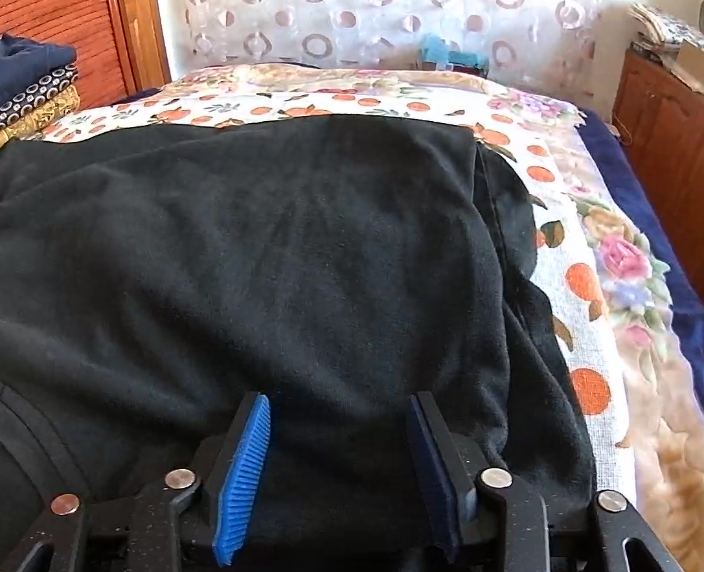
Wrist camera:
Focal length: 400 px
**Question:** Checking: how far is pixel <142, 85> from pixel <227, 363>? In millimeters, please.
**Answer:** About 1421 millimetres

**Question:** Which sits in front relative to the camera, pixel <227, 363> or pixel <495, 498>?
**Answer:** Pixel <495, 498>

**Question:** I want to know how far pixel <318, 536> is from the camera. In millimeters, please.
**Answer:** About 96 millimetres

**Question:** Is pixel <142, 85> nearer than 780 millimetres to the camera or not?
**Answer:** No

